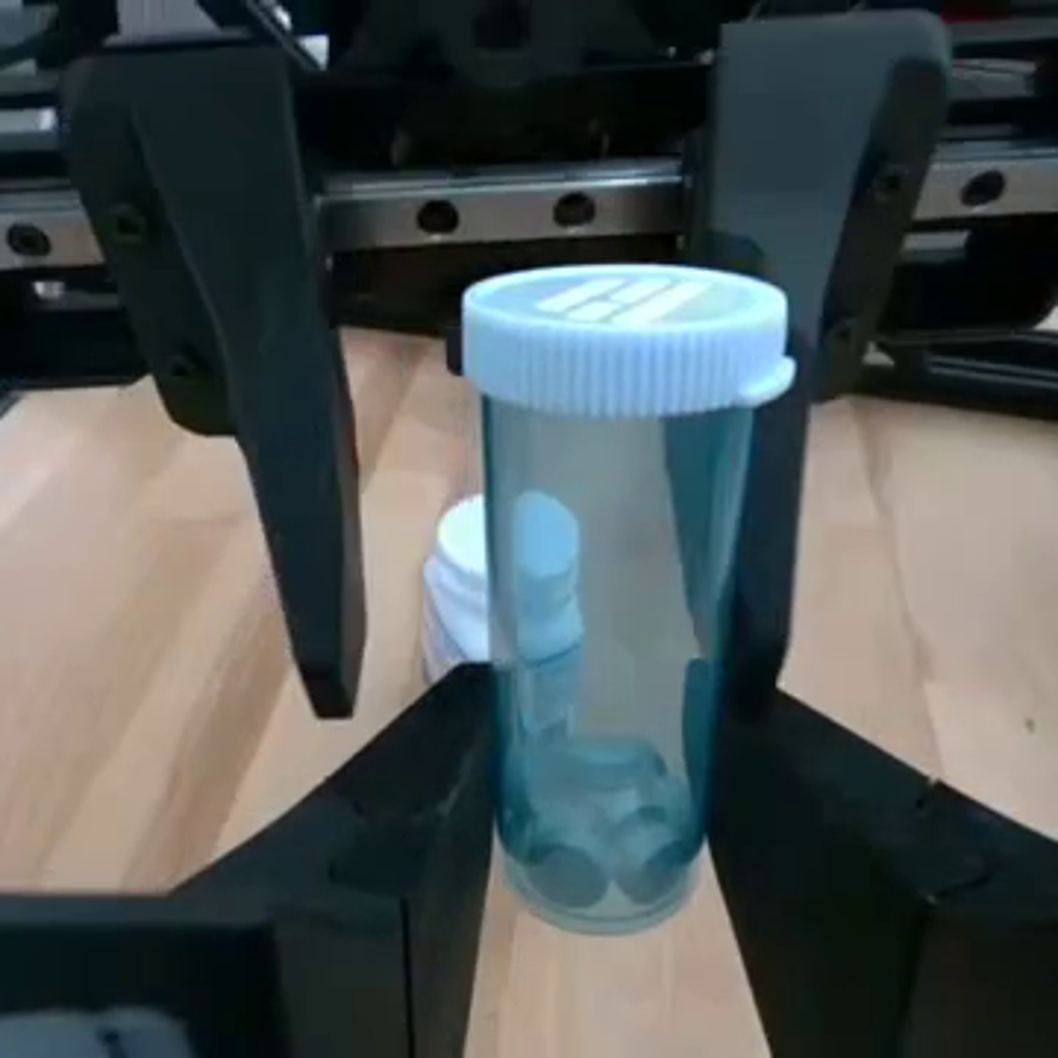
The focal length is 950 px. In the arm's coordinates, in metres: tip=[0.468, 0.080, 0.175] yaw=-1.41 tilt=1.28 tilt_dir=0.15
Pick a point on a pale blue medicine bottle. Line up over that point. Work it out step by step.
Pale blue medicine bottle: pixel (627, 362)
Where the gripper would land: (588, 693)
Gap right in the picture: about -0.003 m
Gap up in the picture: about -0.013 m, after correcting for the viewing angle (in raw pixels, the point is above the landing spot)
Picture right, in the arm's axes = (cos(yaw), sin(yaw)) = (cos(-1.41), sin(-1.41)) = (0.160, -0.987)
Picture up, in the arm's axes = (-sin(yaw), cos(yaw)) = (0.987, 0.160)
Move = gap right * picture right + gap up * picture up = -0.003 * (0.160, -0.987) + (-0.013) * (0.987, 0.160) = (-0.013, 0.001) m
Goal = tip + move = (0.468, 0.080) + (-0.013, 0.001) = (0.455, 0.081) m
Distance to move = sqrt((-0.013)^2 + 0.001^2) = 0.013 m
Already lined up (within 0.02 m)? 0.013 < 0.02, so yes
